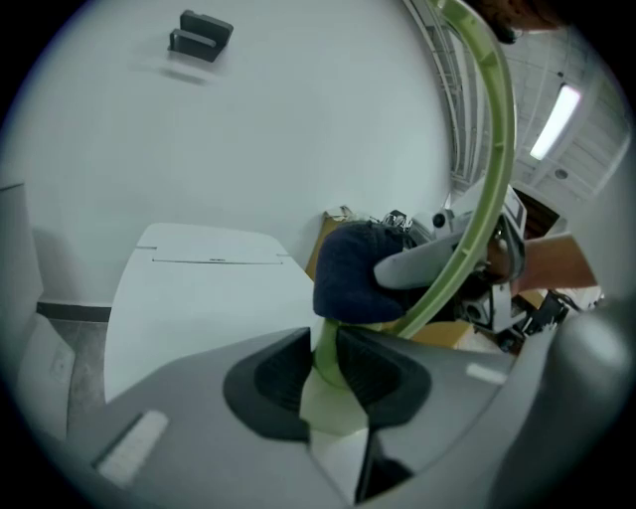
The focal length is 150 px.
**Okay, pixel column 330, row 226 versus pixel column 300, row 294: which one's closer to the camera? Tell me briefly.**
Pixel column 300, row 294 is nearer the lens.

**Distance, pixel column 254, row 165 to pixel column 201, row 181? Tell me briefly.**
roughly 19.6 cm

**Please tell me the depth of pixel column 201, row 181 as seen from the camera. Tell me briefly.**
It's about 38.8 cm away.

